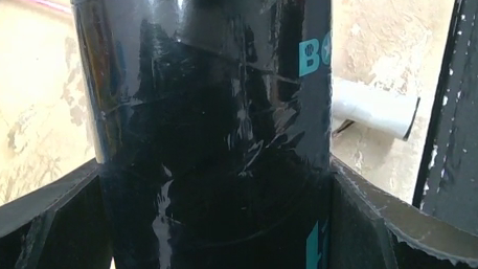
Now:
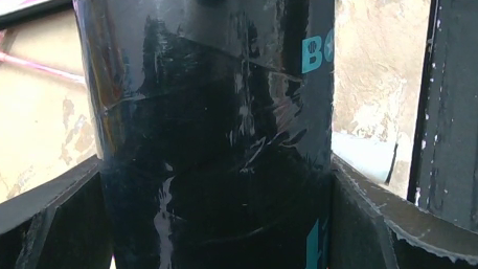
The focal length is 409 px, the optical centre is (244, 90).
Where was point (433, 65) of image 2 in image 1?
[462, 17]
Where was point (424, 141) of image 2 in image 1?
[445, 97]
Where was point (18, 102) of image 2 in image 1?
[18, 37]
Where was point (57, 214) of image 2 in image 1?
on the gripper
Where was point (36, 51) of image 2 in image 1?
out of view
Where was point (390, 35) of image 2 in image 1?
out of view
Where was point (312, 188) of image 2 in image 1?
on the gripper
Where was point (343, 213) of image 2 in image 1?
on the gripper
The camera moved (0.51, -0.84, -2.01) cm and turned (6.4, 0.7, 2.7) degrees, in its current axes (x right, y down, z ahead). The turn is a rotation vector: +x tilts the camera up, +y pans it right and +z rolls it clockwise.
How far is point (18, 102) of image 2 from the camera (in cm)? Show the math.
In image 1: (18, 37)
Lens distortion: small
Without the rotation = (18, 37) rotated by (-6.4, -0.7, -2.7) degrees = (12, 94)
Parallax in y = 94 - 102 = -8 px, too small to triangulate
Estimated depth ~ 43.1 cm
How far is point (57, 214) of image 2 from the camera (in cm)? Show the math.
In image 1: it moves with the camera, so can't triangulate
Estimated depth ~ 9.1 cm
